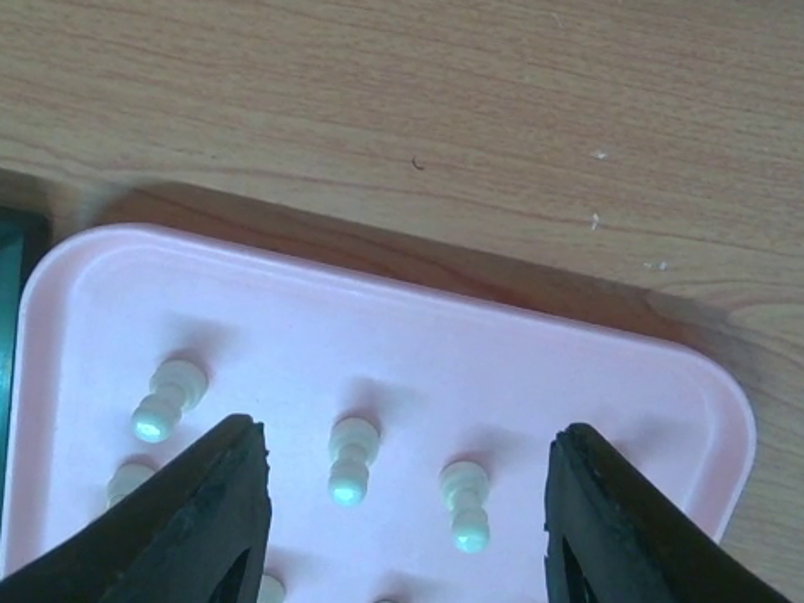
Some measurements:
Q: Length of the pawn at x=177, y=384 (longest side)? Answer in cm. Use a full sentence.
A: In the real world, the longest dimension of the pawn at x=177, y=384 is about 2.7 centimetres.
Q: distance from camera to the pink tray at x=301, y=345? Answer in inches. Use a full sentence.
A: The pink tray at x=301, y=345 has a depth from the camera of 8.0 inches.
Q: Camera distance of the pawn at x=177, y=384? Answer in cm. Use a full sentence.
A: The pawn at x=177, y=384 is at a depth of 19.7 centimetres.
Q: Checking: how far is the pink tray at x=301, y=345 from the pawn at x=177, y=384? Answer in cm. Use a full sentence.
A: distance from the pink tray at x=301, y=345 to the pawn at x=177, y=384 is roughly 3.8 centimetres
